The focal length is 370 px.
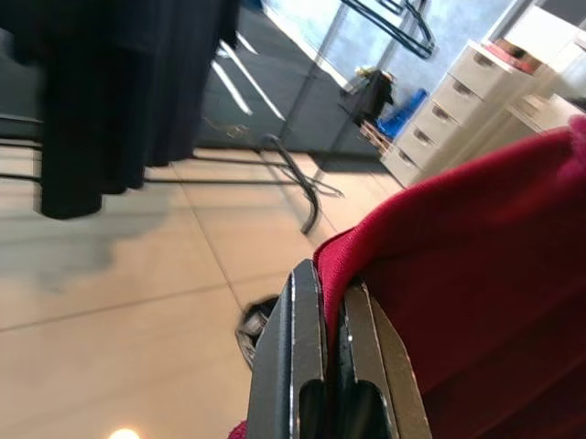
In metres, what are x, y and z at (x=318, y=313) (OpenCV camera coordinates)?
(0.004, 0.018, 0.070)

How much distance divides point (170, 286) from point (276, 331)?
894 mm

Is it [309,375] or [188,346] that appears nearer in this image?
[309,375]

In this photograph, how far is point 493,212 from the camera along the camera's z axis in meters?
0.088

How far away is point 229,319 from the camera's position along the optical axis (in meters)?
0.904

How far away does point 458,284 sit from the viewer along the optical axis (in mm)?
96

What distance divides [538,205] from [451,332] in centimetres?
3.9

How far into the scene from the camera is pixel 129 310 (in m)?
0.820

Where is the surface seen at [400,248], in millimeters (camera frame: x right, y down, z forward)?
(24, 7, 86)

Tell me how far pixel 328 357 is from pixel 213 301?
2.958ft

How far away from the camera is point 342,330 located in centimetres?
6.7

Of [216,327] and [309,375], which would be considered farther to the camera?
[216,327]

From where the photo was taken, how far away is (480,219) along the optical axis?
0.289ft

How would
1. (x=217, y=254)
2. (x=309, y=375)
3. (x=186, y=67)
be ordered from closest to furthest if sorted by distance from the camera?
(x=309, y=375), (x=186, y=67), (x=217, y=254)

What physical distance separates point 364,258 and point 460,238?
28 mm

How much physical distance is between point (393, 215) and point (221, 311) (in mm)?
885

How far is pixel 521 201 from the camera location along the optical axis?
0.291ft

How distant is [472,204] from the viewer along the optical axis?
3.40 inches

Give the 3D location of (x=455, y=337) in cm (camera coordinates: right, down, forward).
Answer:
(4.3, 3.3, 10.0)

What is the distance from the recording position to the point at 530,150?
0.087 metres

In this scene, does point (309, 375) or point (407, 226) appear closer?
point (309, 375)

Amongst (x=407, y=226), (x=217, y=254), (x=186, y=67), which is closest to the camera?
(x=407, y=226)

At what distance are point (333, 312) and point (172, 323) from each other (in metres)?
0.853
